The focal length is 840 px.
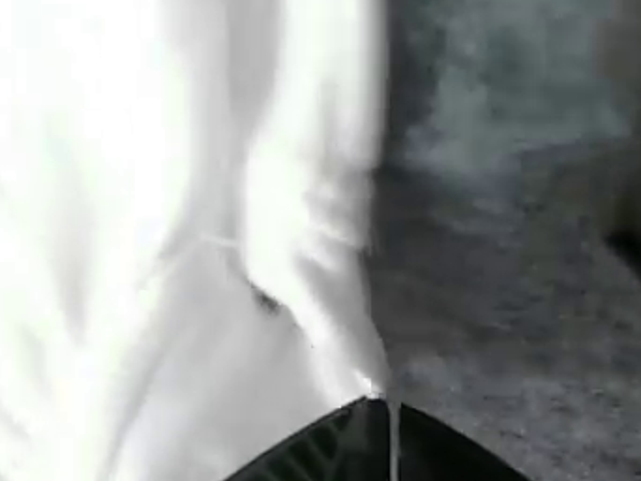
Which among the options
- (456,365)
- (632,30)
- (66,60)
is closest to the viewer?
(632,30)

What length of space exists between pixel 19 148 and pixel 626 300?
8.3 cm

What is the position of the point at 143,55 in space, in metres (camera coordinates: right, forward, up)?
(-0.020, 0.102, 0.021)

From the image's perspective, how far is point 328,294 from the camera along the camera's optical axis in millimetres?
118

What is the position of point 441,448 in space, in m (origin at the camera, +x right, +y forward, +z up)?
(0.017, 0.117, -0.030)

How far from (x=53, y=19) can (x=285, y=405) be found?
2.63 inches

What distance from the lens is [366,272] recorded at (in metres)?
0.119

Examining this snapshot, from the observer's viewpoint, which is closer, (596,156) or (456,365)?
(596,156)

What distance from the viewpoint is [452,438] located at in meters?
0.120

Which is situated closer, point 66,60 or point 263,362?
point 66,60

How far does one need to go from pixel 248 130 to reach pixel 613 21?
4.4 cm

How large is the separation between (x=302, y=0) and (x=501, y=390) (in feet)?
0.223

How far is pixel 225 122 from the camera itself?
10.5cm

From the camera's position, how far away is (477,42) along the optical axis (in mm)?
92

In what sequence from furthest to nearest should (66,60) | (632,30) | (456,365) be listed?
(456,365)
(66,60)
(632,30)

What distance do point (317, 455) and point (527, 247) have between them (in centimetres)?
3.9

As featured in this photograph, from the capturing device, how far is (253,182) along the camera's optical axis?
110 millimetres

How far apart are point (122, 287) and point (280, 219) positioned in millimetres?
31

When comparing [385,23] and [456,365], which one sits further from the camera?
[456,365]

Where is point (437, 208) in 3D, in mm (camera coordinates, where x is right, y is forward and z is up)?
(15, 109, 4)

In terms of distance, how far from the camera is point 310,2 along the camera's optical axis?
91mm

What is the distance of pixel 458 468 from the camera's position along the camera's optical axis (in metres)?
0.112

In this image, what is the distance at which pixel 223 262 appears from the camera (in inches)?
4.80
